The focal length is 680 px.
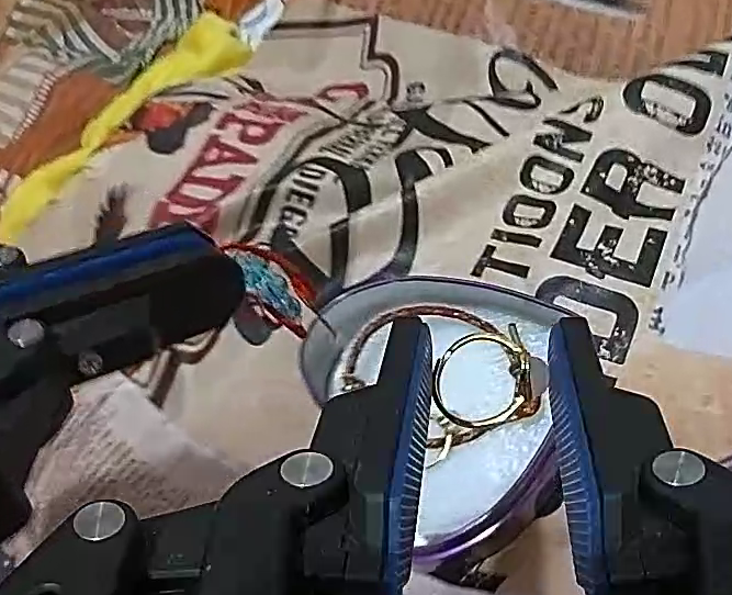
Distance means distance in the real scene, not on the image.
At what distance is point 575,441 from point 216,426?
208mm

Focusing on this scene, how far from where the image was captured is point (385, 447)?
0.290 feet

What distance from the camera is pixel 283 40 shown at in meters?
0.46

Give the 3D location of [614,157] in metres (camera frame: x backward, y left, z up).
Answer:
(-0.264, -0.103, 0.057)

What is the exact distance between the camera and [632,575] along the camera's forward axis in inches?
2.65

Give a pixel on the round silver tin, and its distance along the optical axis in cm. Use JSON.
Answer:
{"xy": [468, 490], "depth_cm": 20.4}

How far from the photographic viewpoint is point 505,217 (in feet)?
0.90

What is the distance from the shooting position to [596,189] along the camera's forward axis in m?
0.26

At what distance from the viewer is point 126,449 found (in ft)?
0.88

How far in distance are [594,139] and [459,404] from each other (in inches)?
5.15

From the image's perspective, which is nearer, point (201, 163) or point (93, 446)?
point (93, 446)

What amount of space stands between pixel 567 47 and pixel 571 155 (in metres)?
0.16

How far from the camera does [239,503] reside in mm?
78

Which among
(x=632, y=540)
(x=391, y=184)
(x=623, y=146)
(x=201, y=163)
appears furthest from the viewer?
(x=201, y=163)

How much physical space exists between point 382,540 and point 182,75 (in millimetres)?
476

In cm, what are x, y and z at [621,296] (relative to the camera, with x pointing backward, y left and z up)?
(-24.0, -9.4, -0.2)

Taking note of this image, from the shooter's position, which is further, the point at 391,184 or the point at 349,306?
the point at 391,184

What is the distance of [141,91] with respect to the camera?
0.49m
